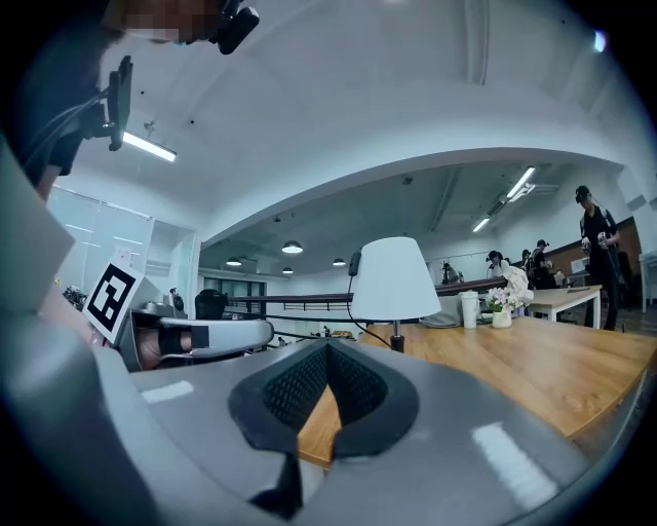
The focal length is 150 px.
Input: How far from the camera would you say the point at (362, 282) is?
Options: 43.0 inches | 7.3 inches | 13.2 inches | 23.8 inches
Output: 13.2 inches
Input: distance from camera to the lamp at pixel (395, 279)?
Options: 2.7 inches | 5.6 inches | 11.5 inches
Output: 11.5 inches
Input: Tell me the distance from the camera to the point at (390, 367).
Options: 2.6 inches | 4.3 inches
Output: 2.6 inches
